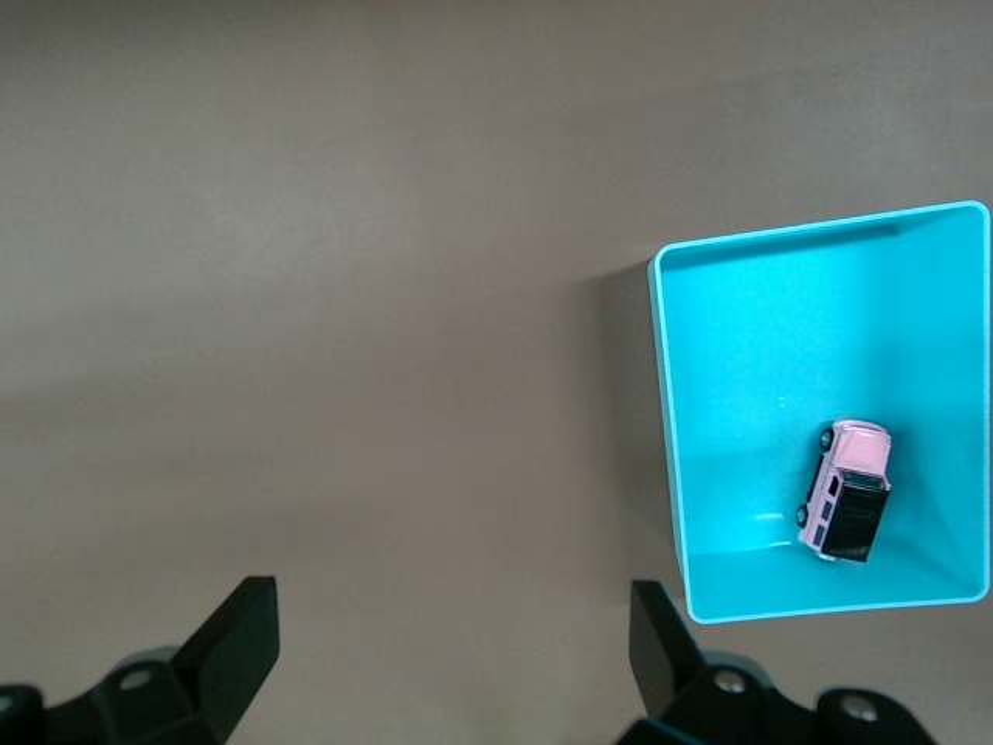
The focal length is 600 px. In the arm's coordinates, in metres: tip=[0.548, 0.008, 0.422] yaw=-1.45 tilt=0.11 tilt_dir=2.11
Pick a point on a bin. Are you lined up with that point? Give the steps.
Bin: at (671, 450)
Spot straight below the gripper: (528, 370)
Gap right in the image: about 0.121 m
Gap up in the image: about -0.058 m
Image right, in the arm's axes = (cos(yaw), sin(yaw)) = (cos(-1.45), sin(-1.45)) = (0.121, -0.993)
Image up, in the arm's axes = (-sin(yaw), cos(yaw)) = (0.993, 0.121)
Move = gap right * image right + gap up * image up = 0.121 * (0.121, -0.993) + (-0.058) * (0.993, 0.121) = (-0.043, -0.127) m
Goal = tip + move = (0.548, 0.008) + (-0.043, -0.127) = (0.505, -0.119) m
Length of the move = sqrt((-0.043)^2 + (-0.127)^2) = 0.134 m
Lined up (within 0.02 m)? 0.134 >= 0.02, so no
